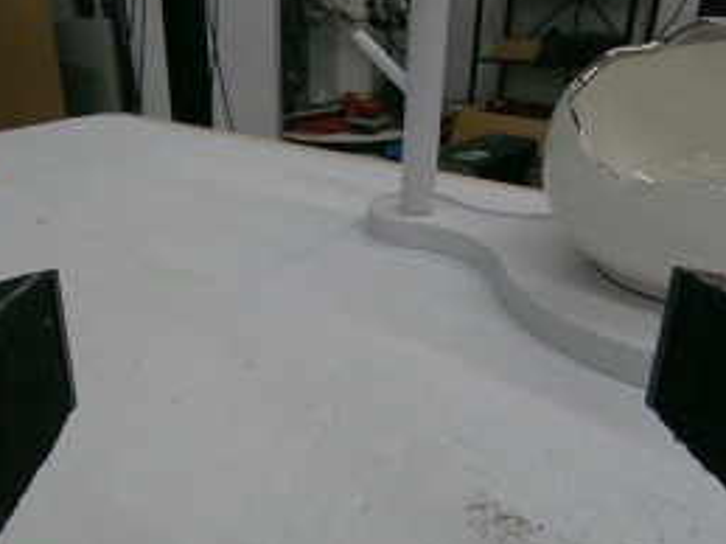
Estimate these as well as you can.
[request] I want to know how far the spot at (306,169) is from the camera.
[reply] 48.8cm
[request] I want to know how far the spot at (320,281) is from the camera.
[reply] 29.8cm
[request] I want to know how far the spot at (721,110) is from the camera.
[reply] 30.0cm
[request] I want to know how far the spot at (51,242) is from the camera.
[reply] 33.9cm
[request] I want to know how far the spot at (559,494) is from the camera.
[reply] 17.7cm
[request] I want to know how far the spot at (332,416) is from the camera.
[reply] 20.4cm
